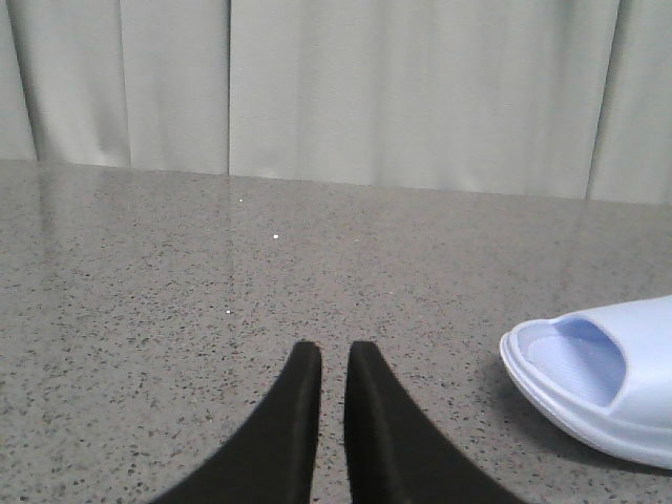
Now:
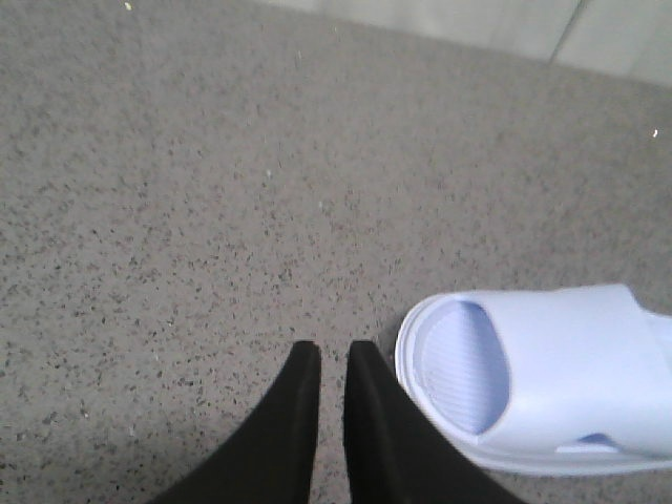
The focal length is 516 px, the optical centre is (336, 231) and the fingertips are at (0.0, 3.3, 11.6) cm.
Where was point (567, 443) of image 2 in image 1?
out of view
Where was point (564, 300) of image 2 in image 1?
[668, 302]
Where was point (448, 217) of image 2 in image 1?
[526, 292]
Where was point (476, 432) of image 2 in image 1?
[601, 404]
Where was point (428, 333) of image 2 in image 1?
[530, 344]
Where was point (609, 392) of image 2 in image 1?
out of view
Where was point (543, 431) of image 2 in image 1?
out of view
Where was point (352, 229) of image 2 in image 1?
[435, 301]
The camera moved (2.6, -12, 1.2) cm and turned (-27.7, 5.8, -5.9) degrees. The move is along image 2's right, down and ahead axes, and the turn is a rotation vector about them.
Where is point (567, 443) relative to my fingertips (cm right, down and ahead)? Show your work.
In image 1: out of view, so can't triangulate
Depth by eye: about 23.8 cm
Right of the camera: about 10.5 cm
Down from the camera: about 9.7 cm
Offset = (right, down, depth) - fingertips = (10.5, 9.7, 23.8) - (0.0, 3.3, 11.6) = (10.5, 6.4, 12.2) cm
If I closed now, would that point be between the fingertips? no
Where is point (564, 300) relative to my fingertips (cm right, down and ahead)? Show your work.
In image 1: (668, 302)
Lens distortion: small
Corrected for the turn = (668, 302) rotated by (27.7, -5.8, 5.9) degrees = (612, 80)
Parallax in y = 80 - 300 = -220 px
Pixels from centre = 80 - 231 = -151 px
Depth = (focal length * move down - pixels from centre * move ahead) / parallax = (516 * (-12) - (-151) * 1.2) / (-220) = (-6192 - (-181.2)) / (-220) = -6010.8 / (-220) = 27.3 cm
Right of the camera: about 11.9 cm
Down from the camera: about 3.6 cm
Offset = (right, down, depth) - fingertips = (11.9, 3.6, 27.3) - (0.0, 3.3, 11.6) = (11.9, 0.3, 15.7) cm
If I closed now, would that point be between the fingertips? no
